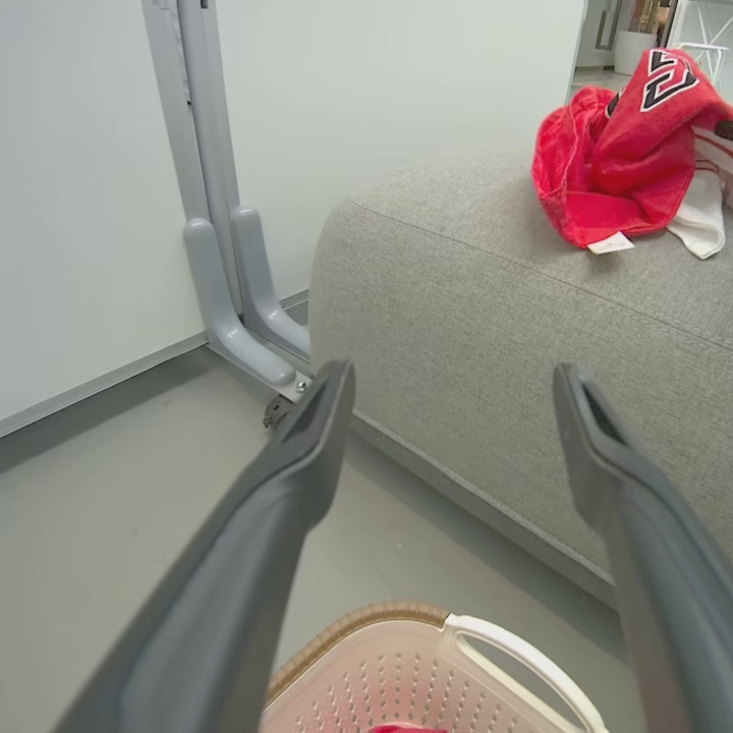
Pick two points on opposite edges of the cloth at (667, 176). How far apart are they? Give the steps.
Real size ≈ 13.8 cm
Opposite edges: (619, 92), (711, 253)
Size in pixels = sqrt((711 - 619)^2 + (253 - 92)^2) = 185 px
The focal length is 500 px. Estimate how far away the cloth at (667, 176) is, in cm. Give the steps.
Depth = focal length * real size / size in pixels = 500 * 13.8 / 185 = 37.3 cm
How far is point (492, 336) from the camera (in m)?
0.383
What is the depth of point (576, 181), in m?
0.405
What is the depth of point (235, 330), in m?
0.691
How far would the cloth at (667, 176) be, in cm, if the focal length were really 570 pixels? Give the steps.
Depth = focal length * real size / size in pixels = 570 * 13.8 / 185 = 42.5 cm
